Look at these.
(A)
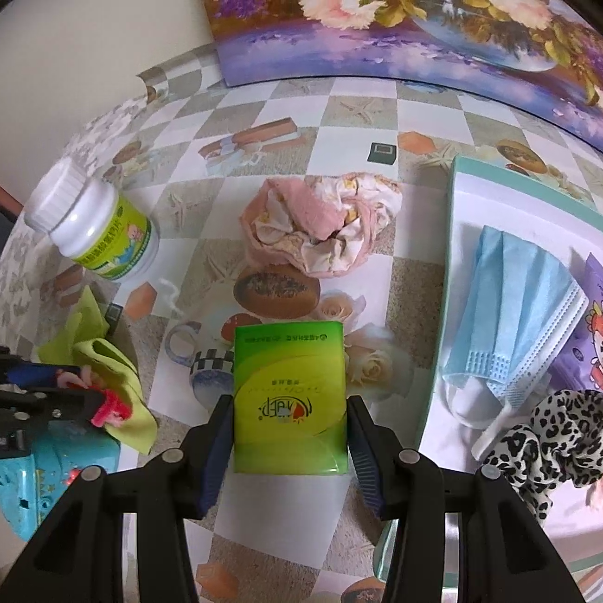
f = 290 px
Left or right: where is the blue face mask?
right
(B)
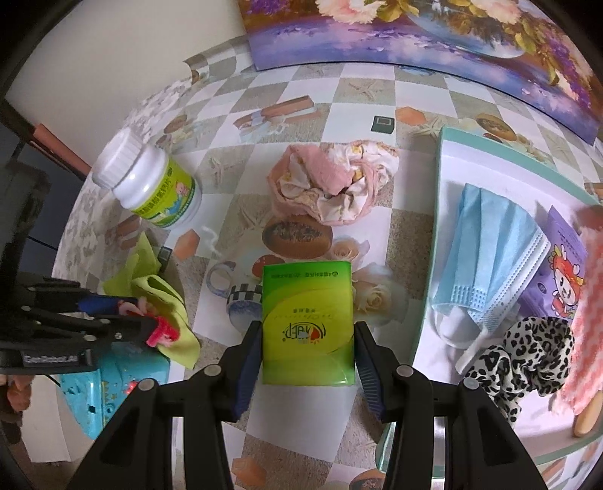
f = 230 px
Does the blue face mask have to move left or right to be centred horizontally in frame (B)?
left
